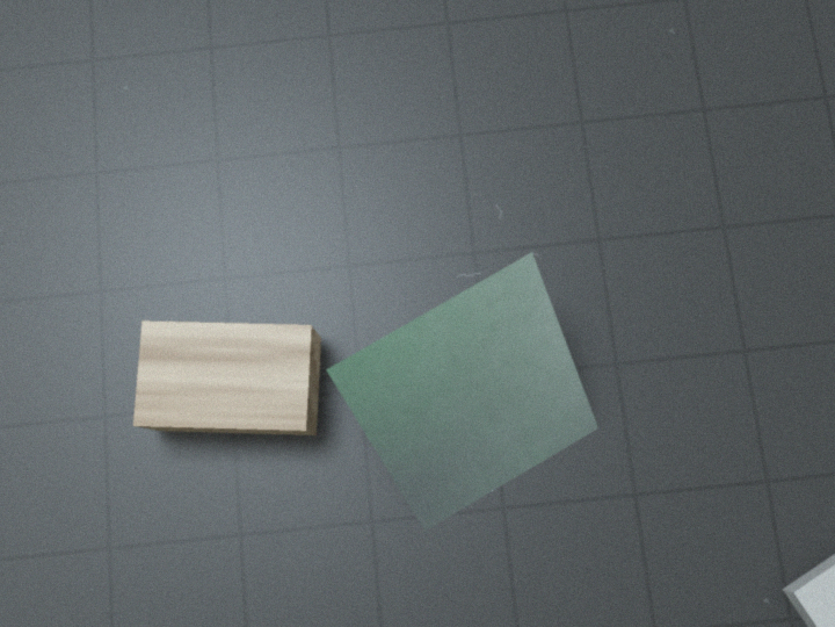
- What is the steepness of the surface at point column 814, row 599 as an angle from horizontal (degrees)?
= 0
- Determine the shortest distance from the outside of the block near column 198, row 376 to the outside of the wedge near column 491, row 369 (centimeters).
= 0.9
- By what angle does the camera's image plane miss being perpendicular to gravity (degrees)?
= 11
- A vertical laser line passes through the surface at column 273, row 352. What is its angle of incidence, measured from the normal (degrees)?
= 0
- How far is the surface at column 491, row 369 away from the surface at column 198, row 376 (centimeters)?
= 9.1
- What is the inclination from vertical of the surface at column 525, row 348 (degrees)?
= 44
